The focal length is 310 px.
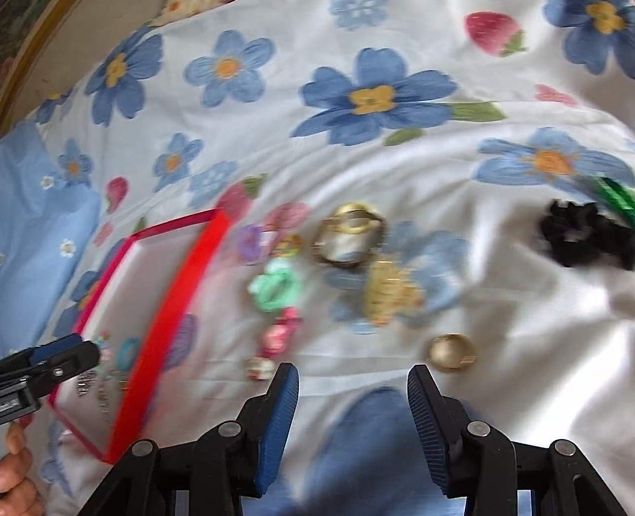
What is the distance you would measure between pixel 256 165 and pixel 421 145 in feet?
0.833

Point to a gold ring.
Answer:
(451,351)

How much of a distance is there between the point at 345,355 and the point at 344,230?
4.90 inches

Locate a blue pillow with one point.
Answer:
(11,230)

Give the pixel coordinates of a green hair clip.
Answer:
(624, 202)

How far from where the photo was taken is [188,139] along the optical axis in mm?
571

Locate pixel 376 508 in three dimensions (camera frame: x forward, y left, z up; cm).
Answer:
(9.2, -2.2, -10.1)

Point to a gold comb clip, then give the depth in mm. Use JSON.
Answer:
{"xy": [388, 292], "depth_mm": 179}

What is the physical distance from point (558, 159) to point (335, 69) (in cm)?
40.5

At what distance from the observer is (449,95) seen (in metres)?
0.391

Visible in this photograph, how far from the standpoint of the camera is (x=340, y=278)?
0.234 m

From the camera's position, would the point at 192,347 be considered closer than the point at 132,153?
Yes

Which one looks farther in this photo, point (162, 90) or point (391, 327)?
point (162, 90)

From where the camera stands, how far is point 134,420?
0.192m

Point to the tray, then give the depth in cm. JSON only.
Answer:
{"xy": [165, 319], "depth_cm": 24.4}

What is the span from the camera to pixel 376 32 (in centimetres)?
43.4

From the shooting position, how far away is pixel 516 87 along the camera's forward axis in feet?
1.175

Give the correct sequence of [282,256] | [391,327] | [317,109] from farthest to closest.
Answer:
[317,109], [282,256], [391,327]

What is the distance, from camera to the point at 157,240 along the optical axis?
40.0cm

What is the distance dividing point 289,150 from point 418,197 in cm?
25.7

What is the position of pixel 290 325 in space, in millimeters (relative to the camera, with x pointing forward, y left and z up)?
(211, 20, -47)

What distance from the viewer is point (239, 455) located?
6.7cm

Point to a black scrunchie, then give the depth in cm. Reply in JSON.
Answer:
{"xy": [587, 240], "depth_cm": 14.2}
